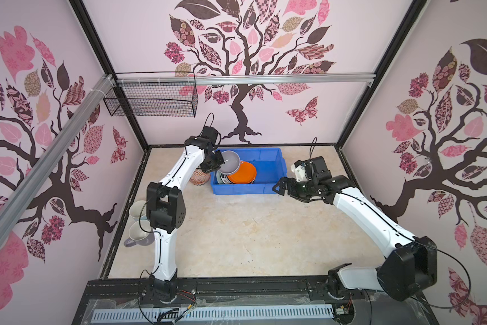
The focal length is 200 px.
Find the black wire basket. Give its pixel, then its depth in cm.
(122, 99), 97.7 cm
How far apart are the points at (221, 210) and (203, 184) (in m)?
0.155
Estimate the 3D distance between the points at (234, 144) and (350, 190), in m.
0.787
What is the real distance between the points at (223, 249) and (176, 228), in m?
0.345
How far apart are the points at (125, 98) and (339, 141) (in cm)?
119.8
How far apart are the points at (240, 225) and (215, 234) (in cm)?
11.8
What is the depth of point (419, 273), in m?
0.433
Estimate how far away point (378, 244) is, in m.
0.469
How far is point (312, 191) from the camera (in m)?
0.673
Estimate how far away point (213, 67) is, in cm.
91.4
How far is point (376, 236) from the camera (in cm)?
46.8
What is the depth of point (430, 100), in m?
0.702
